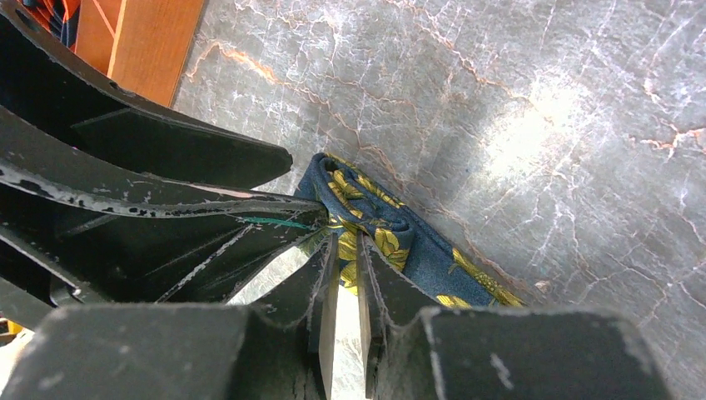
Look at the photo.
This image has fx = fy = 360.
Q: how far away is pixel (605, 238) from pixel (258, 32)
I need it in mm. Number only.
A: 212
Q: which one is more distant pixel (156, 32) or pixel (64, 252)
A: pixel (156, 32)
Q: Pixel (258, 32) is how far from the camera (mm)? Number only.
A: 223
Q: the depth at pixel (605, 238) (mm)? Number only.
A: 115
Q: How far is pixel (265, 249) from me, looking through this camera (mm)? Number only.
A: 151
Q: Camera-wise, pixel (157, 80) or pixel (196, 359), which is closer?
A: pixel (196, 359)
